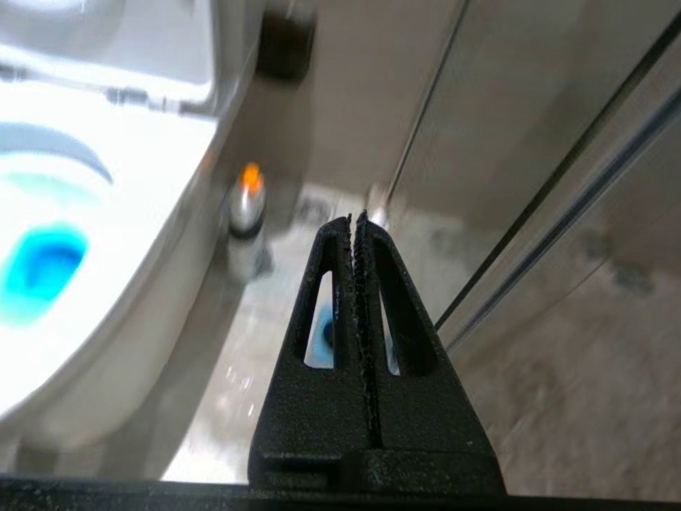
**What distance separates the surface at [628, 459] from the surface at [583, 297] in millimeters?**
I'd say 344 millimeters.

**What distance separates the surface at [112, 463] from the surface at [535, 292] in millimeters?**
I'd say 904 millimeters.

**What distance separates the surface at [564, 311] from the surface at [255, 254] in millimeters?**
I'd say 686 millimeters.

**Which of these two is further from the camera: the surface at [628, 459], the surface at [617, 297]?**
My answer is the surface at [617, 297].

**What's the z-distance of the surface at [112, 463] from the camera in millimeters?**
Estimated at 690 millimeters.

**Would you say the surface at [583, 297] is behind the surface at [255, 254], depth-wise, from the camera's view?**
Yes.

